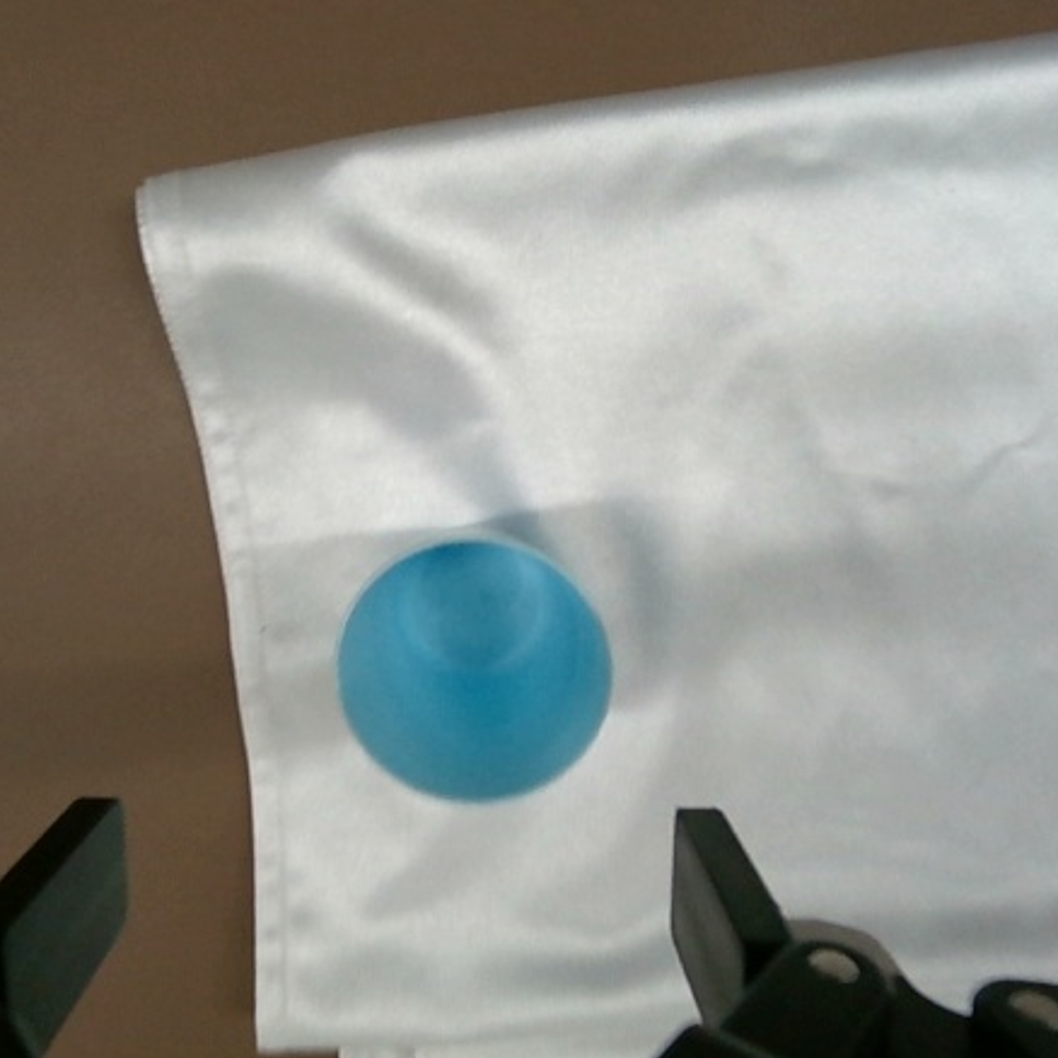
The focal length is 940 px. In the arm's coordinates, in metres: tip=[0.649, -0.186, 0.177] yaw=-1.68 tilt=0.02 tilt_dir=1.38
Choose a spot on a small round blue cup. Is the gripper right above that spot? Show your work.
Small round blue cup: at (477, 667)
Going straight down, the gripper lands at: (443, 628)
Gap right in the image ~ 0.012 m
Gap up in the image ~ -0.014 m
Image right, in the arm's axes = (cos(yaw), sin(yaw)) = (cos(-1.68), sin(-1.68)) = (-0.109, -0.994)
Image up, in the arm's axes = (-sin(yaw), cos(yaw)) = (0.994, -0.109)
Move = gap right * image right + gap up * image up = 0.012 * (-0.109, -0.994) + (-0.014) * (0.994, -0.109) = (-0.015, -0.010) m
New position = tip + move = (0.649, -0.186) + (-0.015, -0.010) = (0.634, -0.196) m
Distance to move = sqrt((-0.015)**2 + (-0.010)**2) = 0.018 m
Lined up (within 0.02 m)? 0.018 < 0.02, so yes
